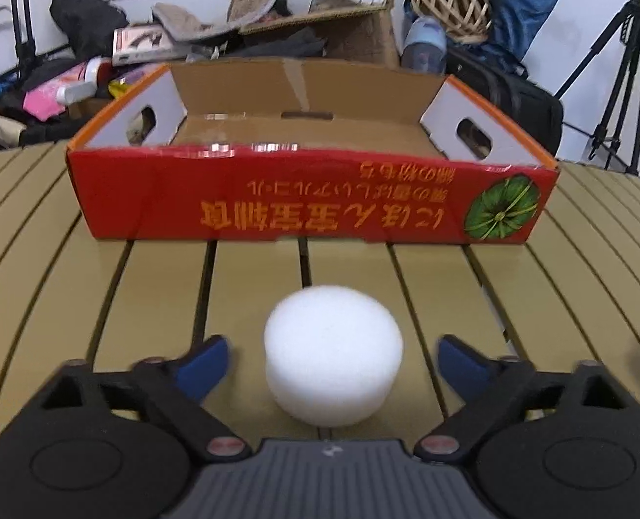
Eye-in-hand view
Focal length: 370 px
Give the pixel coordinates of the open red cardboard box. (307, 200)
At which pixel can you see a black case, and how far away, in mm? (508, 102), 391 millimetres
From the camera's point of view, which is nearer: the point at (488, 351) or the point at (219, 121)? point at (488, 351)
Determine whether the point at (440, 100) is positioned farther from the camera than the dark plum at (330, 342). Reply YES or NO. no dark plum in this image
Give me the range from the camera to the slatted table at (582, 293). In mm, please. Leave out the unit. 229
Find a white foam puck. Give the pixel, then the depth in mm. (333, 354), 143 millimetres
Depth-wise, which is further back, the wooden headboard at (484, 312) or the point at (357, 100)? not in view
